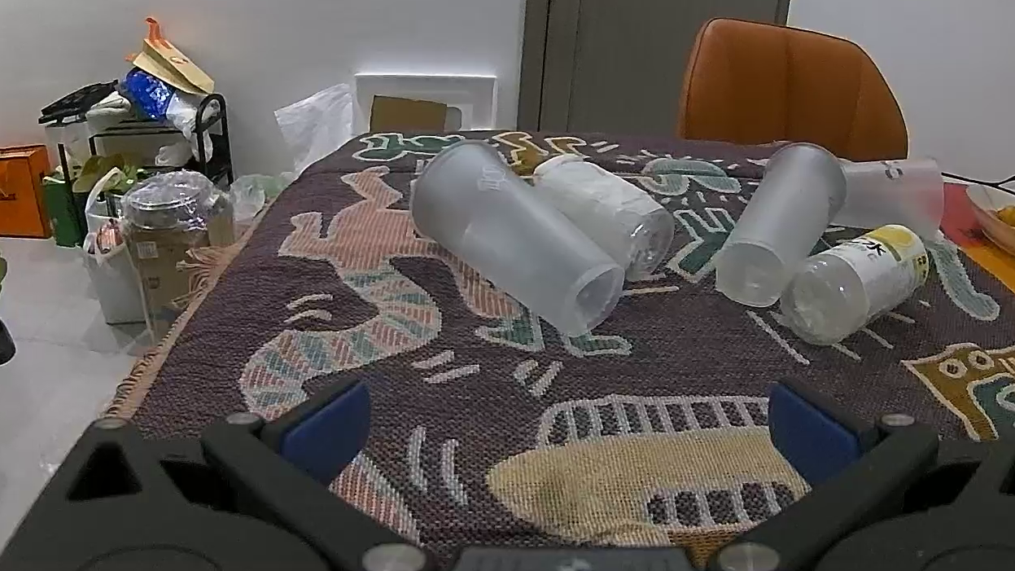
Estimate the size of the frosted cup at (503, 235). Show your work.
Actual size ~ 16.1 cm
Edges: (426, 164), (599, 322)
Size in pixels = sqrt((599 - 426)**2 + (322 - 164)**2) = 234 px
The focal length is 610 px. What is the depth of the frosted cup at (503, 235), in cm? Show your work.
Depth = focal length * actual size / size in pixels = 610 * 16.1 / 234 = 42.0 cm
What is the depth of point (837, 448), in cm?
10.2
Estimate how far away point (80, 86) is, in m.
1.557
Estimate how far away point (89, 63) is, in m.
1.531
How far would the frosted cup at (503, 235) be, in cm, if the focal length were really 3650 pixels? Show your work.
Depth = focal length * actual size / size in pixels = 3650 * 16.1 / 234 = 251.1 cm
